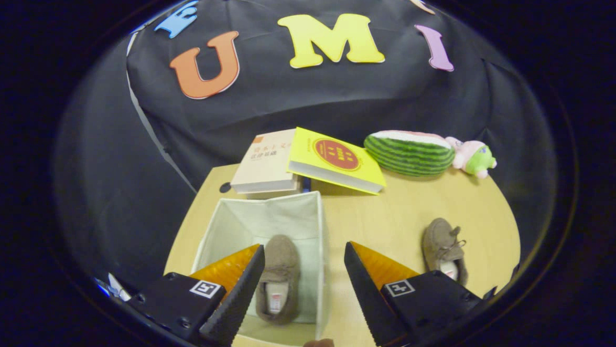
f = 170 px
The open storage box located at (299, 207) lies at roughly 10.6 inches from the camera.
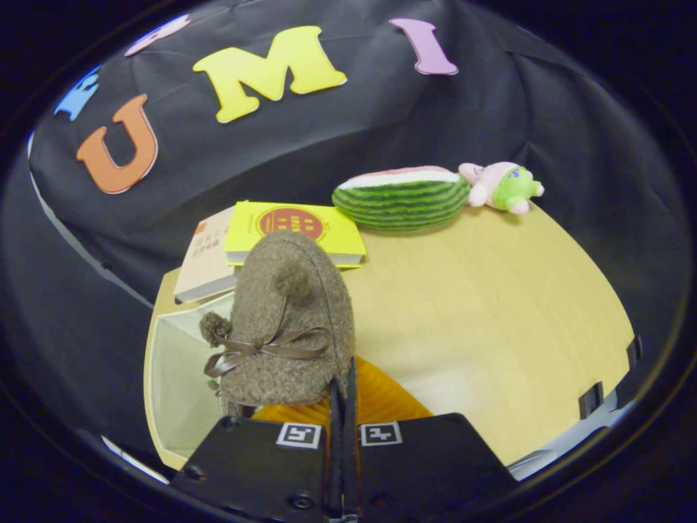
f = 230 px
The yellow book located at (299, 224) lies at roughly 18.0 inches from the camera.
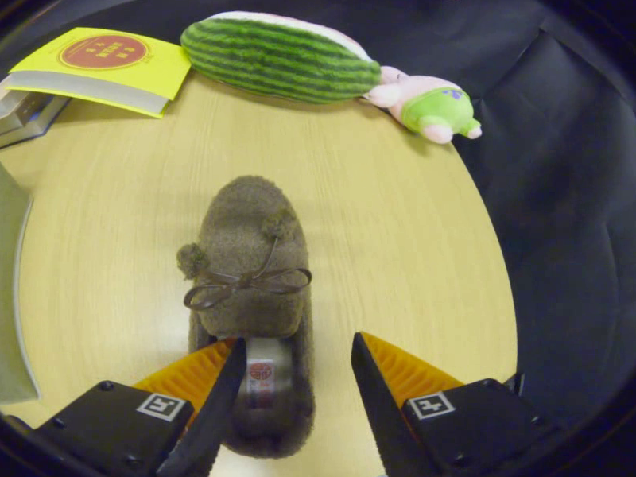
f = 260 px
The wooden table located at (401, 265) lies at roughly 11.0 inches from the camera.
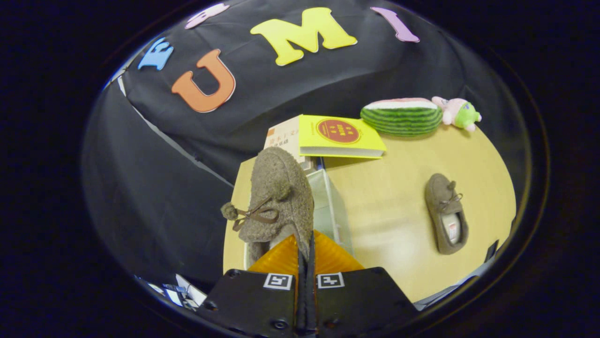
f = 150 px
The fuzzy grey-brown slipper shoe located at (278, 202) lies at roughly 5.4 inches from the camera.
